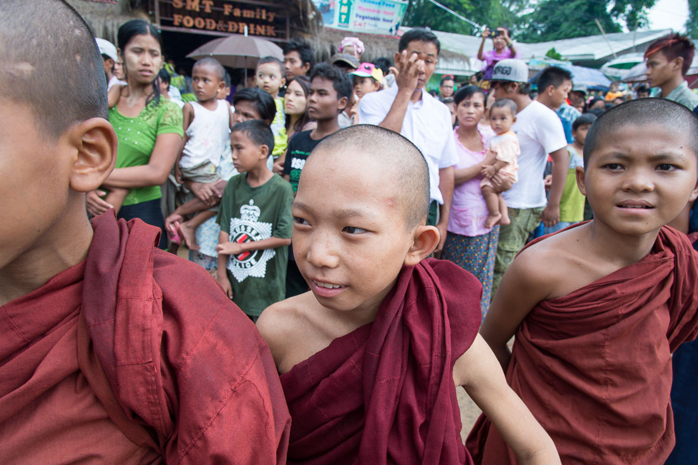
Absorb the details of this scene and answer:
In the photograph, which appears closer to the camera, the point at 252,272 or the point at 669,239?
the point at 669,239

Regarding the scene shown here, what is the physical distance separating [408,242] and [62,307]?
82 centimetres

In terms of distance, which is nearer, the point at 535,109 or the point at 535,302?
the point at 535,302

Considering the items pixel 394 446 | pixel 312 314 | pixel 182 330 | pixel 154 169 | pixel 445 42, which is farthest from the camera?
pixel 445 42

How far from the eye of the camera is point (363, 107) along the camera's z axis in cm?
308

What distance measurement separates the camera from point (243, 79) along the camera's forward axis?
9.32 meters

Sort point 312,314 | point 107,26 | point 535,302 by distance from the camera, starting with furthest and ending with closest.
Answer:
1. point 107,26
2. point 535,302
3. point 312,314

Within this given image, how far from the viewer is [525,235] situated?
4.02m

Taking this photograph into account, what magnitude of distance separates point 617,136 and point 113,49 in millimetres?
5237

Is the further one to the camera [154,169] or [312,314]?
[154,169]

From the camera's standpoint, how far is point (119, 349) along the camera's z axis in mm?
765

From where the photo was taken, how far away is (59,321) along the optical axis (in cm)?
84

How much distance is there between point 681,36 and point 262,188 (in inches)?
150

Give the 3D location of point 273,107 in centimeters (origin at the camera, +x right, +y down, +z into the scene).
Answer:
(-67, -111, 375)

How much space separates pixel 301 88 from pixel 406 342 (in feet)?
10.7

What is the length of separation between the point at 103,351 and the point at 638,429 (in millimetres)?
1817

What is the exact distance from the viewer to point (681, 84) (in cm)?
357

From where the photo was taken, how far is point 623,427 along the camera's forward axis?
1579 millimetres

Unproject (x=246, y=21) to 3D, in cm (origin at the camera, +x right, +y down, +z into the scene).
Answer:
(-248, -508, 1020)

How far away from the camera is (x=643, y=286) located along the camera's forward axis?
1.58m

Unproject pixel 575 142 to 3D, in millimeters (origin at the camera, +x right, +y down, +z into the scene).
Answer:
(2791, -1108, 5211)

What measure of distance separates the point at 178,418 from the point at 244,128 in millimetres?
2283

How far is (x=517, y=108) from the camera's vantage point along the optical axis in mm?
3957
